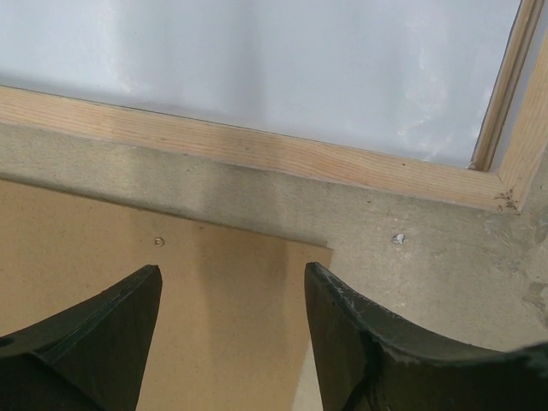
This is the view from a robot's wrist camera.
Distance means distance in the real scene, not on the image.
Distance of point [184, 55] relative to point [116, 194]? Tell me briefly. The straight-line distance between point [116, 194] and point [184, 55] is 73 mm.
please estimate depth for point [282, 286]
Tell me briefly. Measured from the camera, point [282, 286] is 184 mm away.
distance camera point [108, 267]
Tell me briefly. The distance between the lens and point [108, 267] is 180 mm.
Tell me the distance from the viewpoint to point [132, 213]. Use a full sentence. Seen from the camera, point [132, 213] lies at a depth of 174 mm.
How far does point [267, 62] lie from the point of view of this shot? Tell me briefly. Looking through the camera, point [267, 62] is about 160 mm away.
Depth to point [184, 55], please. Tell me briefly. Along the camera's viewing axis, point [184, 55] is 160 mm out.
